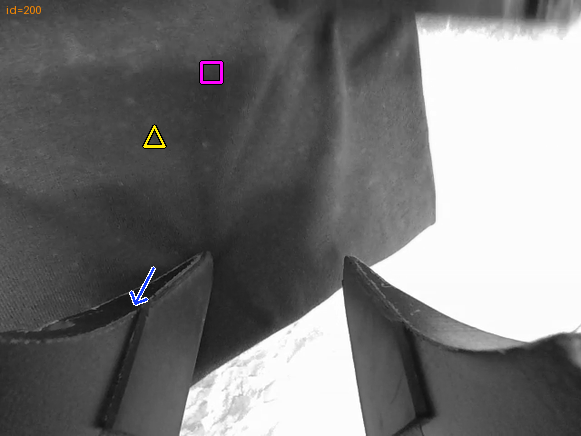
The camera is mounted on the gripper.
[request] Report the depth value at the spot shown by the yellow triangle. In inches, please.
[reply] 5.2 inches.
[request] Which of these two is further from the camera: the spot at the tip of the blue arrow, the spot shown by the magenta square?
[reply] The spot shown by the magenta square.
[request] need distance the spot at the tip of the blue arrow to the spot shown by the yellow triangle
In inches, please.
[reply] 2.7 inches.
